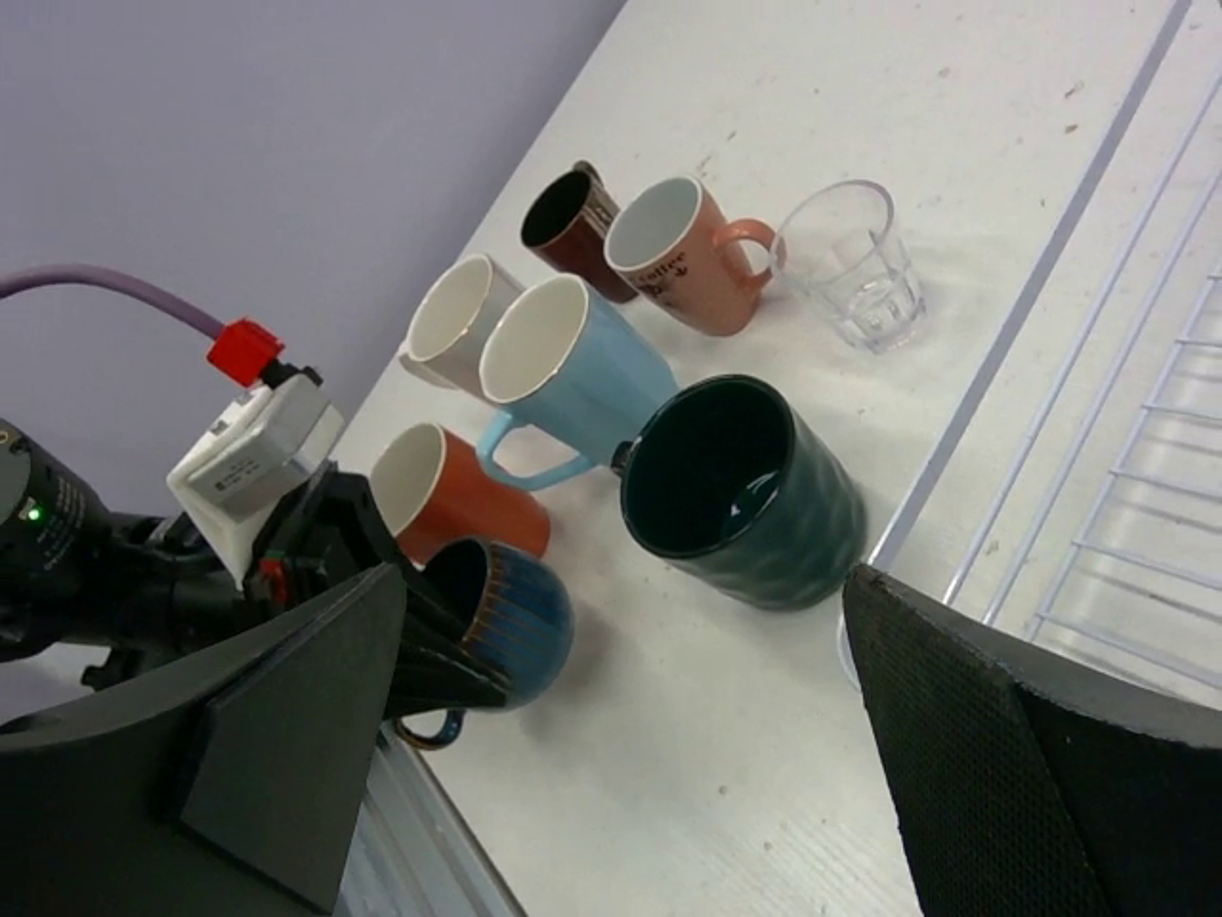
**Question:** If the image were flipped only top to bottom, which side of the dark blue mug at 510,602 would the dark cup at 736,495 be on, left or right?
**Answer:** right

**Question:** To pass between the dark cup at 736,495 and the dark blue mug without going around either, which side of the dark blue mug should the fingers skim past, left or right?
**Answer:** right

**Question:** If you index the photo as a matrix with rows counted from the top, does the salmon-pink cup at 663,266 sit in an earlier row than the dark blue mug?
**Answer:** yes

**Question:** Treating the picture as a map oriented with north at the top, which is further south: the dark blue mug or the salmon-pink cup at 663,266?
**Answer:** the dark blue mug

